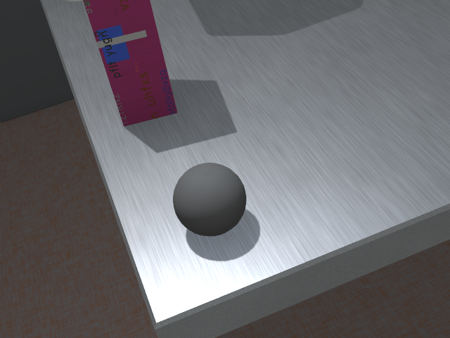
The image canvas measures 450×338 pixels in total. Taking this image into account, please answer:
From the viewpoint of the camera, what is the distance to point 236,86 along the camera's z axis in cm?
44.4

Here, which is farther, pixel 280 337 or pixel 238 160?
pixel 280 337

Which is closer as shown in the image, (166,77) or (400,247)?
(400,247)

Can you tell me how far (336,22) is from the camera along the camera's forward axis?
49.2cm

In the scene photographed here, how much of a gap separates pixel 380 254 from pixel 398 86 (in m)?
0.137

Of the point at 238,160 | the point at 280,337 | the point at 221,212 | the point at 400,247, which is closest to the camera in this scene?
the point at 221,212

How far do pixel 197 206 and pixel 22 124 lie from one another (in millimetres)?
1774

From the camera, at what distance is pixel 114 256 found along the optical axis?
147.0 cm

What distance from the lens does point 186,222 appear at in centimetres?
32.0

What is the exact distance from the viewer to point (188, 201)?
1.029 feet

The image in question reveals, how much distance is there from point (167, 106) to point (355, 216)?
16.0cm

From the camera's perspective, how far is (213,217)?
313 millimetres

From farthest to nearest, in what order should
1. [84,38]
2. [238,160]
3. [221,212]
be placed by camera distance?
1. [84,38]
2. [238,160]
3. [221,212]

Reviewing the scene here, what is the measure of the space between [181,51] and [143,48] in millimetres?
105

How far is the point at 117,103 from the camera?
41.3 cm

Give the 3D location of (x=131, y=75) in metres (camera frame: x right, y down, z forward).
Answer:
(-0.062, -0.062, 0.402)

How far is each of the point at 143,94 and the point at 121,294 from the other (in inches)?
40.89

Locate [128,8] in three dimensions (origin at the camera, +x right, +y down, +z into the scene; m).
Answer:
(-0.059, -0.098, 0.373)

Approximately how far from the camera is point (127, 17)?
1.236 ft

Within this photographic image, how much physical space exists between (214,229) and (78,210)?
4.438 feet

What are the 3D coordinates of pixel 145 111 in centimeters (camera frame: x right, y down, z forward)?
(-5.5, -4.0, 42.3)

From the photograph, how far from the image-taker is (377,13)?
1.618ft
